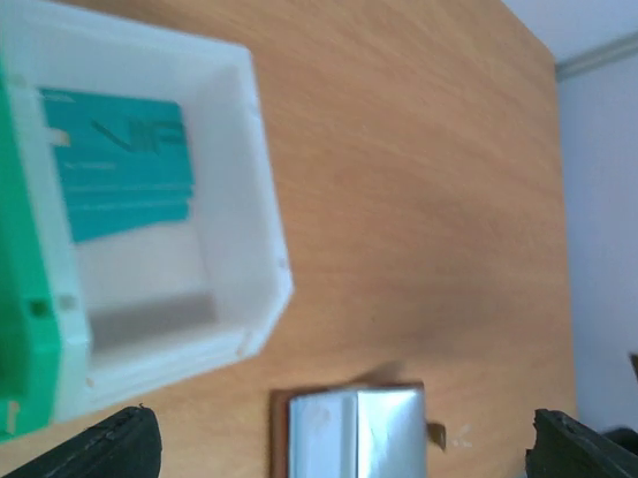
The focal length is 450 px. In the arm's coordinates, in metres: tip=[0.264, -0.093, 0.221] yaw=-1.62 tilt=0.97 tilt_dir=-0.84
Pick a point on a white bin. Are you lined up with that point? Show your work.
White bin: at (162, 304)
Where the gripper would land if it went straight down: (90, 383)
Offset right in the picture ≈ 0.051 m
Offset up in the picture ≈ 0.045 m
Picture right, in the arm's axes = (cos(yaw), sin(yaw)) = (cos(-1.62), sin(-1.62)) = (-0.049, -0.999)
Picture up, in the arm's axes = (-sin(yaw), cos(yaw)) = (0.999, -0.049)
Move = offset right × picture right + offset up × picture up = 0.051 × (-0.049, -0.999) + 0.045 × (0.999, -0.049) = (0.042, -0.053) m
Target = tip + move = (0.264, -0.093) + (0.042, -0.053) = (0.306, -0.146) m
Length of the move = √(0.042² + (-0.053)²) = 0.068 m
Lined up (within 0.02 m)? 0.068 ≥ 0.02, so no
